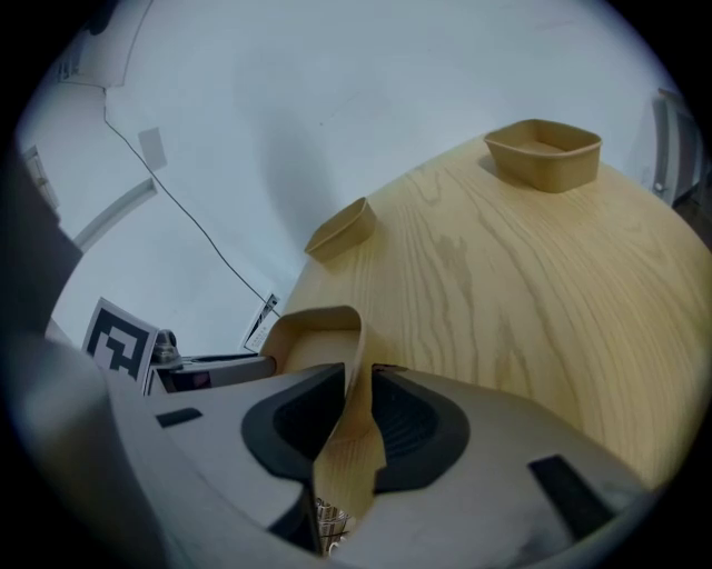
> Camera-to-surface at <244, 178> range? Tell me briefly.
About 0.473 m from the camera.
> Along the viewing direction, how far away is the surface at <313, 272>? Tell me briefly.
Estimated at 0.372 m.
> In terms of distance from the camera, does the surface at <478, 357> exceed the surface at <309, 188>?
No
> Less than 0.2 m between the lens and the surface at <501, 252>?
Yes
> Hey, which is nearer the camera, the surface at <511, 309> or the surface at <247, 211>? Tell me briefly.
the surface at <511, 309>
